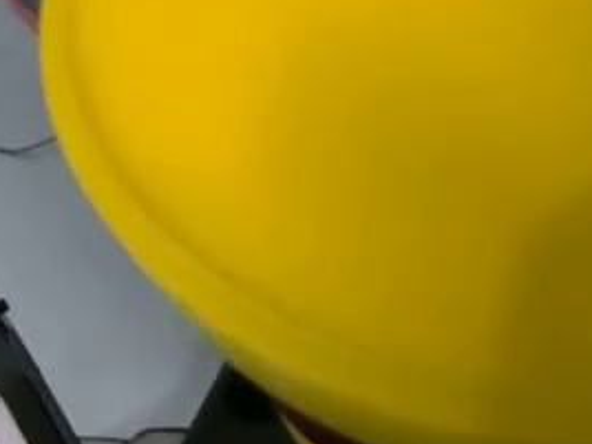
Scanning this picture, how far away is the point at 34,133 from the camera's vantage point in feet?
5.085

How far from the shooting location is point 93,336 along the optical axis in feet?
4.350

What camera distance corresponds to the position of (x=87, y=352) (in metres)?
1.316

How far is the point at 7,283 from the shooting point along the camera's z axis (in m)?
1.424

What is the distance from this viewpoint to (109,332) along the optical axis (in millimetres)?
1319
